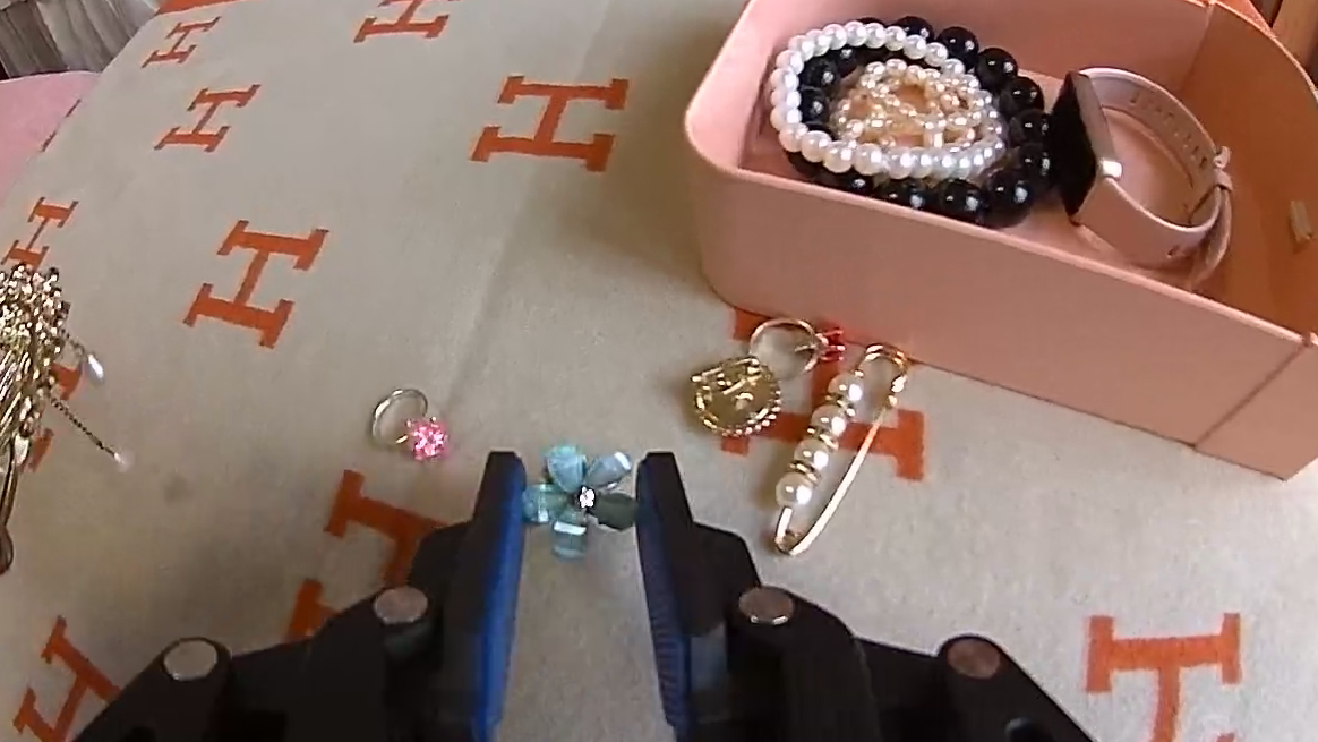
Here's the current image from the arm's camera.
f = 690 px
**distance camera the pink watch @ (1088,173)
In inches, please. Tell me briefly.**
Depth: 5.6 in.

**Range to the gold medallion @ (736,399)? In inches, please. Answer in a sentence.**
That's 5.9 in.

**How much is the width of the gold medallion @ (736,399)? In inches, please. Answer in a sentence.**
I'd say 0.8 in.

